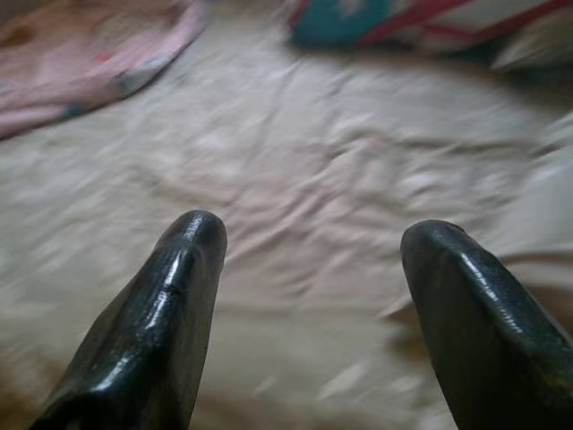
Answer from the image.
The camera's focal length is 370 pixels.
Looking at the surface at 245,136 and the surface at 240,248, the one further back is the surface at 245,136.
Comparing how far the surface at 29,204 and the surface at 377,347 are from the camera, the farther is the surface at 29,204.
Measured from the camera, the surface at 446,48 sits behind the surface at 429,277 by 92.1 centimetres.
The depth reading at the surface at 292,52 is 108.8 centimetres.
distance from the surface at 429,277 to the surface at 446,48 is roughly 111.9 centimetres
